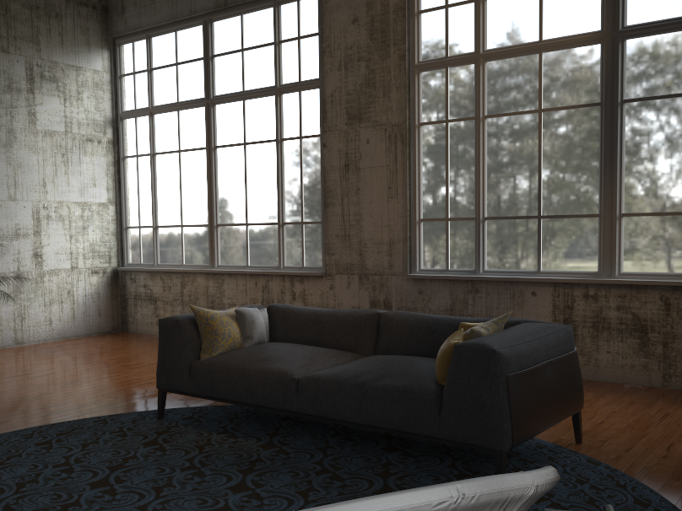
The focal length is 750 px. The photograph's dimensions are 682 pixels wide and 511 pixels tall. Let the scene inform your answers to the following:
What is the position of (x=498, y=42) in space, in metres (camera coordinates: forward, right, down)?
(7.69, 1.58, -2.14)

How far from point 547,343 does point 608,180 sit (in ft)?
9.83

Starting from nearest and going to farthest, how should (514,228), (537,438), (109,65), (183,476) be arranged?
(183,476) → (537,438) → (514,228) → (109,65)

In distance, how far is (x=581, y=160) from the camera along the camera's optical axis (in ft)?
23.8

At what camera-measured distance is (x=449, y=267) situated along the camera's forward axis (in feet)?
26.5

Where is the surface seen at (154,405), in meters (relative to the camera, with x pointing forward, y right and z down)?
(6.33, -1.61, 1.29)

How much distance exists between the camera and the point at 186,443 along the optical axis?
5.15m

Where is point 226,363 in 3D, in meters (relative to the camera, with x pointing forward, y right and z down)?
(5.42, -0.84, 0.79)

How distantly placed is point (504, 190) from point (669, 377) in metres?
2.37

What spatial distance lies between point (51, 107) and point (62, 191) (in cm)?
115

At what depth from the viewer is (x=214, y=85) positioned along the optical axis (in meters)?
9.96

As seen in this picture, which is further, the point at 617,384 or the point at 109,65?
the point at 109,65

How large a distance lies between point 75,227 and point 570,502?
27.6 feet

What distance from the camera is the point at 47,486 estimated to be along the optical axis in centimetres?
428

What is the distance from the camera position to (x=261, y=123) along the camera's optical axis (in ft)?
31.2

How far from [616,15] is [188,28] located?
5645mm

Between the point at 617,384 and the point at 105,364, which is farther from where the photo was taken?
the point at 105,364

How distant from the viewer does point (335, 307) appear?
29.1 feet

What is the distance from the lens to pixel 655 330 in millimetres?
6840

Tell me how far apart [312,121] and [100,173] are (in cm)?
369

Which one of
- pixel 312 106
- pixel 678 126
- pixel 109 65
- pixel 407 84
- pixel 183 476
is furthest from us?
pixel 109 65

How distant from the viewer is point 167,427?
18.3 feet

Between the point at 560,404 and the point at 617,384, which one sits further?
the point at 617,384
